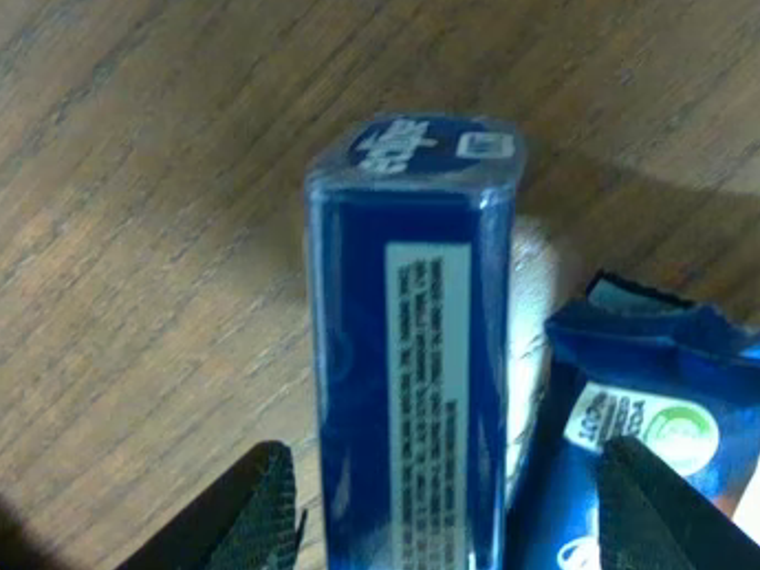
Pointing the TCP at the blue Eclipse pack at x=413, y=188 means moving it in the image up.
